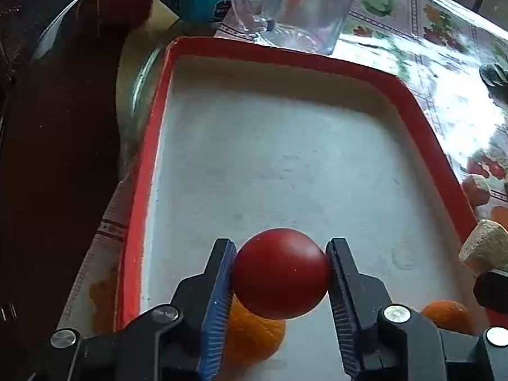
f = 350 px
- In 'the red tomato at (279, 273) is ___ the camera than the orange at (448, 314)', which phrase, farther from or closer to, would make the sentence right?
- Closer to.
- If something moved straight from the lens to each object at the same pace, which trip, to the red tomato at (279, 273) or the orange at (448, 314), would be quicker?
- The red tomato.
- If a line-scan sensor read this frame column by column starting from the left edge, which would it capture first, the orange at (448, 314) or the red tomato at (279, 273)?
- The red tomato.
